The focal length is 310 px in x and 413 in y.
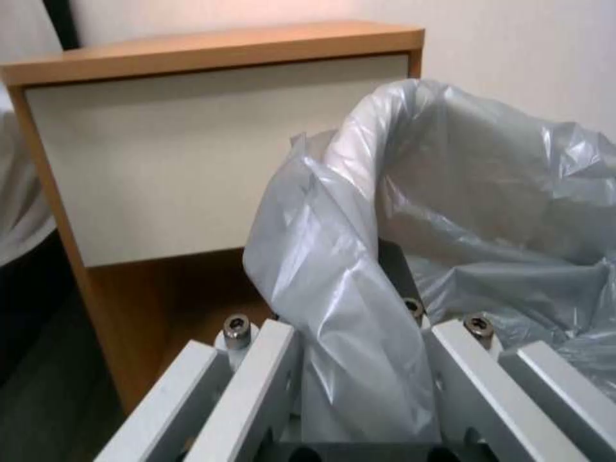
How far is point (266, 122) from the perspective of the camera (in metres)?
0.315

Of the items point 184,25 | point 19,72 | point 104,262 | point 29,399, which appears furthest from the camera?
point 184,25

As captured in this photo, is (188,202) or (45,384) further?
(45,384)

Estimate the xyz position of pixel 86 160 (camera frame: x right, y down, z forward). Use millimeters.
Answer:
(-223, -53, 313)

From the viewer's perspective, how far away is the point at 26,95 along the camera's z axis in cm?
28.8

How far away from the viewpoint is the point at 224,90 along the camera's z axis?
299 mm

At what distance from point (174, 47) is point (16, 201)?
8.66 inches

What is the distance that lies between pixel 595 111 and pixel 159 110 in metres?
0.859

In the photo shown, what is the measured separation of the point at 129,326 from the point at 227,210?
22.9cm

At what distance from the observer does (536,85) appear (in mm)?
648

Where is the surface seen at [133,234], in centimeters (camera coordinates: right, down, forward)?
(-19.5, 0.3, 34.8)

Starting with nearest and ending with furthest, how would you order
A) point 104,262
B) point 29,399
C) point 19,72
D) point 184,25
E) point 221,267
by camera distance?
point 19,72 < point 104,262 < point 29,399 < point 184,25 < point 221,267

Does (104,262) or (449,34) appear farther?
(449,34)

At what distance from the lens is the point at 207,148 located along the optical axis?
12.57 inches

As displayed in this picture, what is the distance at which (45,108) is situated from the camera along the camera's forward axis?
29.3 centimetres

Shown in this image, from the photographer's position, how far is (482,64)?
2.053 feet

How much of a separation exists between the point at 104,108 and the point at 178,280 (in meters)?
0.398

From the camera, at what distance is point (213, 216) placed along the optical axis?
348 millimetres

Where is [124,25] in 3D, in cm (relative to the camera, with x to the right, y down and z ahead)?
(-32.8, -27.4, 55.5)

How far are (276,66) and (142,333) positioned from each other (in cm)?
37.8

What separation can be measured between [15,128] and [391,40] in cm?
38.9

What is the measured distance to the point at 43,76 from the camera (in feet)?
0.892

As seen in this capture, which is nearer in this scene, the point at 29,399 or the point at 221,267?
the point at 29,399
